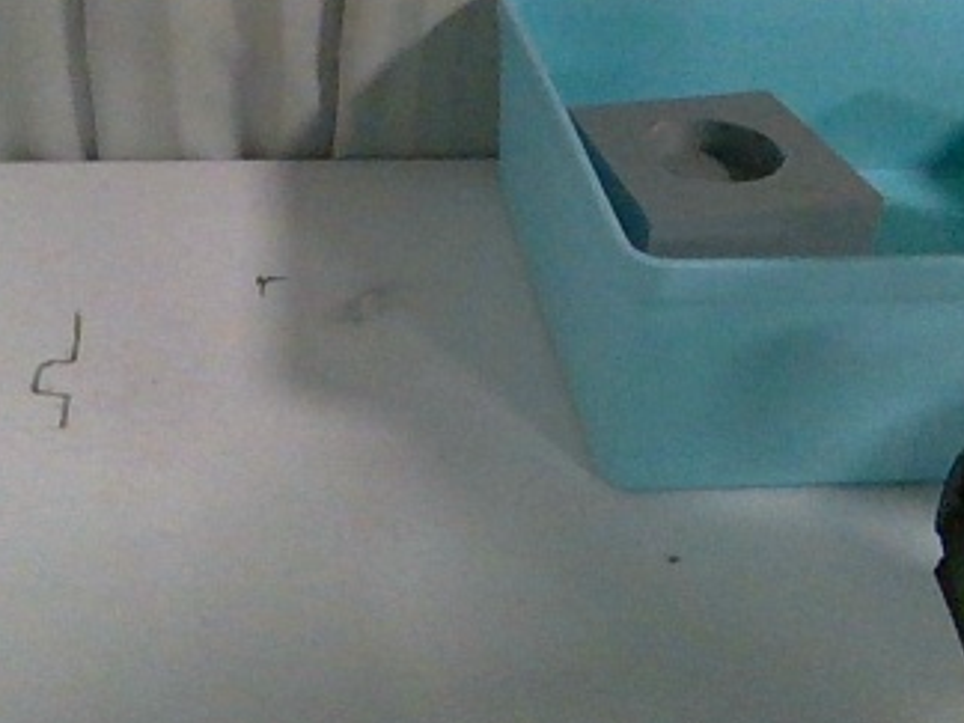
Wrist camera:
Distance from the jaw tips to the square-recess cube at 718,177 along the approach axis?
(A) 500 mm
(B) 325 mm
B
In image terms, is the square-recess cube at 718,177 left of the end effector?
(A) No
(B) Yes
A
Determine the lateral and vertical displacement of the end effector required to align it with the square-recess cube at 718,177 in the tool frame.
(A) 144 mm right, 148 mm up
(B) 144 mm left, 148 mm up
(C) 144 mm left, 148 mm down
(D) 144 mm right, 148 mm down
D
